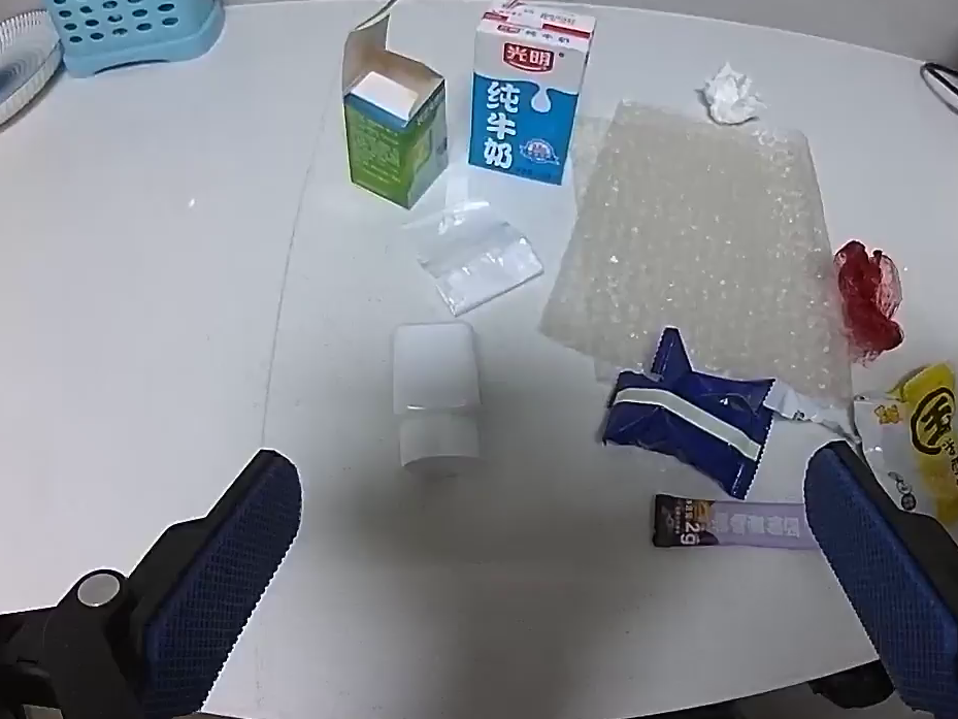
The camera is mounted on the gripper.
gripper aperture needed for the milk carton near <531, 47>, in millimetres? Approximately 62 millimetres
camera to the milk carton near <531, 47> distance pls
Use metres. Approximately 0.334 metres
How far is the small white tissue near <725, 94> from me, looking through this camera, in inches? Approximately 18.6 inches
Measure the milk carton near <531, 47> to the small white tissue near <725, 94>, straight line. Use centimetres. Approximately 20.5 centimetres
